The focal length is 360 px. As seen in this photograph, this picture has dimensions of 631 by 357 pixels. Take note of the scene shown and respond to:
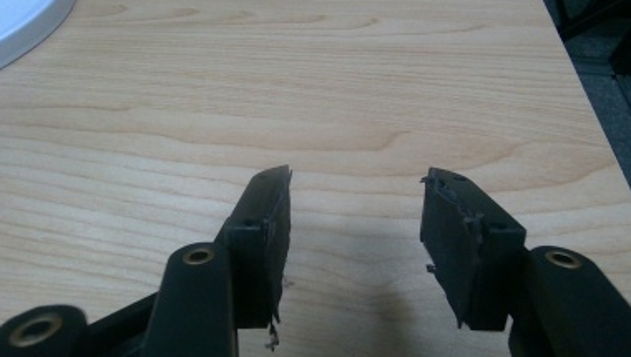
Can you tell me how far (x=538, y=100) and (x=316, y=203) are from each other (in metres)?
0.125

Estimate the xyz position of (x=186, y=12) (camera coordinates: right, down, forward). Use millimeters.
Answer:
(-84, -109, 237)

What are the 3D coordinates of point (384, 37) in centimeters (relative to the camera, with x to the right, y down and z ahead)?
(4.1, -8.4, 21.3)

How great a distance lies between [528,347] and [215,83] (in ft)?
0.578

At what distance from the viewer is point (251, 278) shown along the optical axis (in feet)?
0.245

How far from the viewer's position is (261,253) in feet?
0.240

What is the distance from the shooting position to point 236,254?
0.073 meters

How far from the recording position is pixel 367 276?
126 mm

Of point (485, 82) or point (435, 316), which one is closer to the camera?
point (435, 316)

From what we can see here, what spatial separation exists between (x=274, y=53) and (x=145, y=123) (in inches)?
3.16

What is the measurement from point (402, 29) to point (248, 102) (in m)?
0.107

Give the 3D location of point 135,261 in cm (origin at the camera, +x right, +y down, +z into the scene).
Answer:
(-6.6, 3.0, 13.2)

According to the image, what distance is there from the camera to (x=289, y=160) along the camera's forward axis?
0.521 ft

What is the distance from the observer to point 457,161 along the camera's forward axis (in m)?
0.155

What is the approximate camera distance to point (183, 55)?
0.208m

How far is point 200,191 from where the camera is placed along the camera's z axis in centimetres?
15.0

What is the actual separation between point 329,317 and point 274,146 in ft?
0.258

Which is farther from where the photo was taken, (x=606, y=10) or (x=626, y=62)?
(x=626, y=62)

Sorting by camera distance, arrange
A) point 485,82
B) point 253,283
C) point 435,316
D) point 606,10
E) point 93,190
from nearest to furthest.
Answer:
point 253,283 < point 435,316 < point 93,190 < point 485,82 < point 606,10

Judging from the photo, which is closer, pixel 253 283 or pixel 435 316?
pixel 253 283

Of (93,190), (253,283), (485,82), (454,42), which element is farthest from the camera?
(454,42)

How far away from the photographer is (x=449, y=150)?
160 mm
